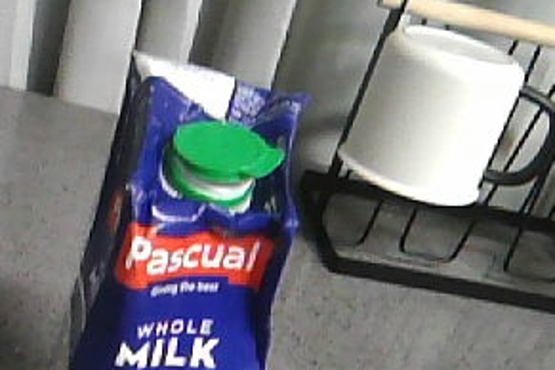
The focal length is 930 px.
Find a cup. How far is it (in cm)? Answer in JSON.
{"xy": [441, 94], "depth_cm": 56.8}
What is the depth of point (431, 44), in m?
0.572
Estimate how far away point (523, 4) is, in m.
0.722
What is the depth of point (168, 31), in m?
0.758
